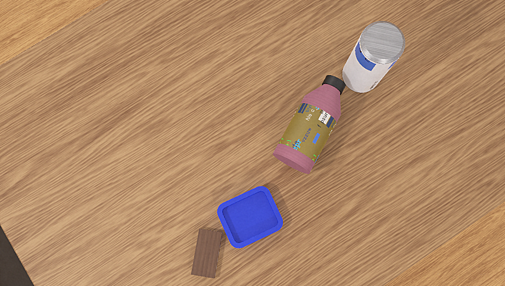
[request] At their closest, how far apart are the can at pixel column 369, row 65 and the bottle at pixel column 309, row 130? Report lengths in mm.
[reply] 9
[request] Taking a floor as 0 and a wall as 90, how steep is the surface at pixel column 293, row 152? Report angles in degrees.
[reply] 7
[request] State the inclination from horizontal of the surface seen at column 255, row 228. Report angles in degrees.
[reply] 0
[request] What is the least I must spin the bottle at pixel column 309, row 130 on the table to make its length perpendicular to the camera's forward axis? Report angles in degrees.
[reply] 61
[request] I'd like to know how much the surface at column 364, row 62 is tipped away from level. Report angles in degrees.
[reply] 90
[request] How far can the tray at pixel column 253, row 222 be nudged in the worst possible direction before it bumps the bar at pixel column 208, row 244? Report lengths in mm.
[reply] 4
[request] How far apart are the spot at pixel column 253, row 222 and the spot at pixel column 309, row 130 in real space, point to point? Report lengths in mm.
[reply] 145
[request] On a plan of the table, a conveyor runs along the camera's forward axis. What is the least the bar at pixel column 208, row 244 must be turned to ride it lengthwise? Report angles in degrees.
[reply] 11
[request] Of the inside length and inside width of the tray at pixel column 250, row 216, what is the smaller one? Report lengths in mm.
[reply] 51
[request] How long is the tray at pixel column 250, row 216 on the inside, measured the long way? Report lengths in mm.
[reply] 63
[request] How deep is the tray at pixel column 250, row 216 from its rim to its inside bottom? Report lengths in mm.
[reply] 8
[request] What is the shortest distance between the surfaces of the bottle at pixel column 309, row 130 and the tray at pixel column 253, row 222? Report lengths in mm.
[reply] 43
